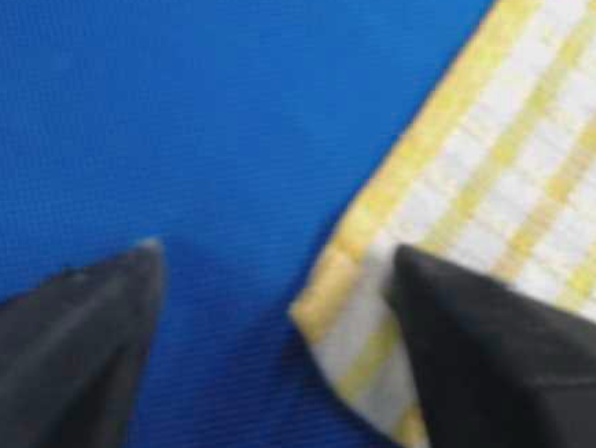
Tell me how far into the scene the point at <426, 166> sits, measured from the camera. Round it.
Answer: 17 centimeters
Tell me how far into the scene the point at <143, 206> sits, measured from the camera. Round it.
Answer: 16 centimeters
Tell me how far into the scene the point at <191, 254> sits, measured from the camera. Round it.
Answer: 16 centimeters
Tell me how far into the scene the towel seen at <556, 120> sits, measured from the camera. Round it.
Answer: 17 centimeters
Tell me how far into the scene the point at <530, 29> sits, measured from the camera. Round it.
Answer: 18 centimeters
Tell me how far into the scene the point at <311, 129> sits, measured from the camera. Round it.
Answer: 16 centimeters
